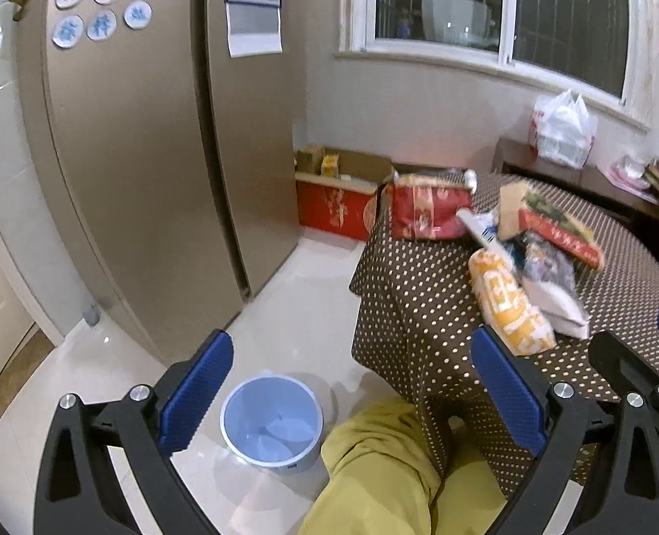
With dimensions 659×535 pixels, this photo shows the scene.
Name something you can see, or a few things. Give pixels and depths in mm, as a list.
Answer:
- bin (272,422): 818 mm

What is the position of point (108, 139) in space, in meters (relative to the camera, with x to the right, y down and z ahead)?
(-0.505, -0.273, 0.483)

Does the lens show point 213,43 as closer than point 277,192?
Yes

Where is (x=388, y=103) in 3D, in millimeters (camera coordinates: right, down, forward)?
(275, -788, 1251)

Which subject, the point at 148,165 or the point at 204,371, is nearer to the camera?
the point at 204,371

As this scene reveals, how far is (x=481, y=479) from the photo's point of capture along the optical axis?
0.30 m

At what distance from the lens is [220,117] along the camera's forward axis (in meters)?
0.77

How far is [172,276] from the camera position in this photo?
804 mm

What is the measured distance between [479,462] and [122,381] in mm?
1197

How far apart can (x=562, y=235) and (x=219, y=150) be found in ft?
2.90

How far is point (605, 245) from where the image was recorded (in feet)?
1.17

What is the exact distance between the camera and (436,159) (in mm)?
1315

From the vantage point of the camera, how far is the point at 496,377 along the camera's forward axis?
0.09 meters

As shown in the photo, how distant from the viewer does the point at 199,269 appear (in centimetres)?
90.6

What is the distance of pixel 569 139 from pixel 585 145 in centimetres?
8.0

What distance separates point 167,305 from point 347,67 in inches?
51.20

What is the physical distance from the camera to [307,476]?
0.70m

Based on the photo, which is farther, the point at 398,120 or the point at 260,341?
the point at 398,120
